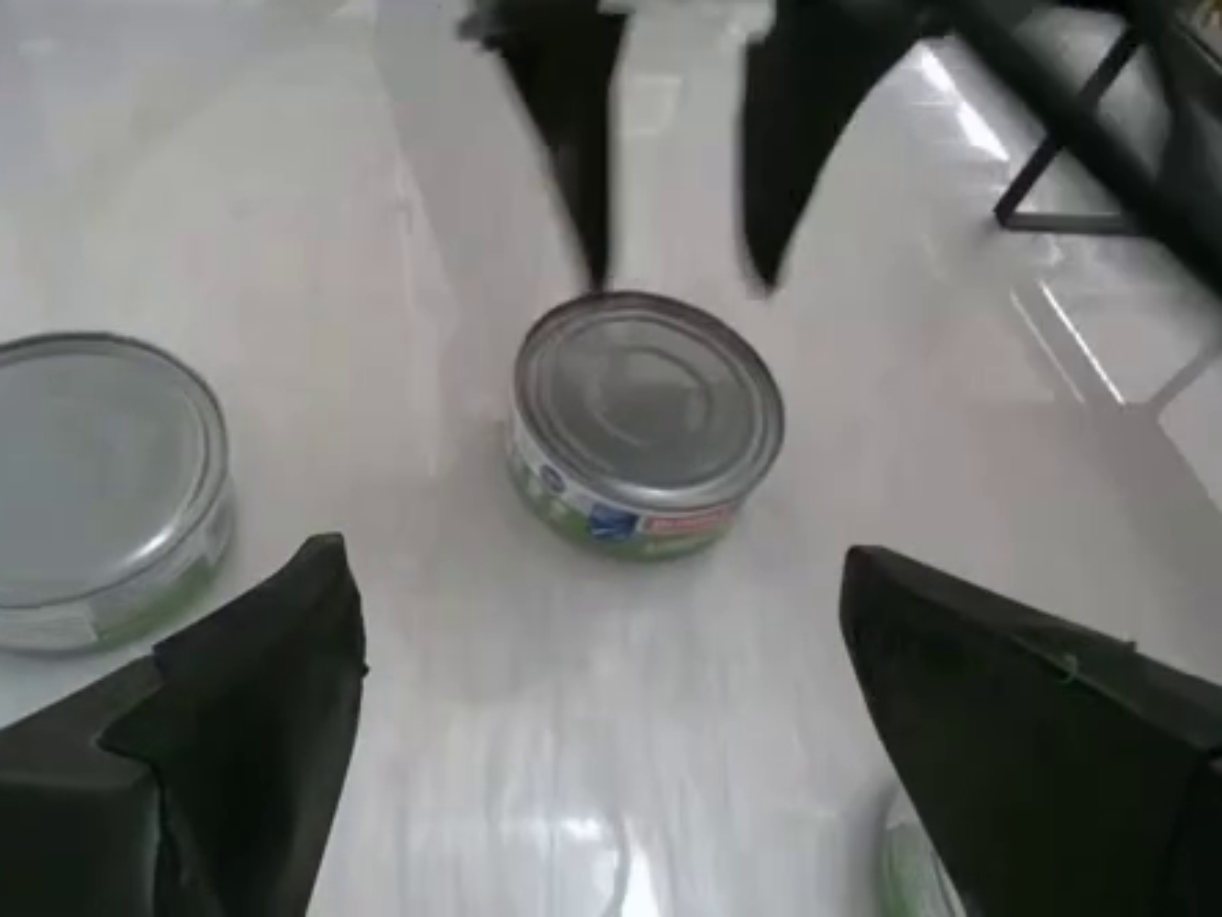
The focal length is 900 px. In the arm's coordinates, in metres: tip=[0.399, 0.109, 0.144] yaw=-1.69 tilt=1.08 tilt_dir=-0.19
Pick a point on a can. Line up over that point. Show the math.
Can: at (45, 464)
Going straight down, the gripper lands at: (499, 887)
Offset right in the image ~ -0.125 m
Offset up in the image ~ 0.085 m
Image right, in the arm's axes = (cos(yaw), sin(yaw)) = (cos(-1.69), sin(-1.69)) = (-0.119, -0.993)
Image up, in the arm's axes = (-sin(yaw), cos(yaw)) = (0.993, -0.119)
Move = offset right * image right + offset up * image up = -0.125 * (-0.119, -0.993) + 0.085 * (0.993, -0.119) = (0.099, 0.114) m
Goal = tip + move = (0.399, 0.109) + (0.099, 0.114) = (0.498, 0.223) m
Length of the move = sqrt(0.099**2 + 0.114**2) = 0.151 m
Lined up before the move (within 0.02 m)? 0.151 >= 0.02, so no
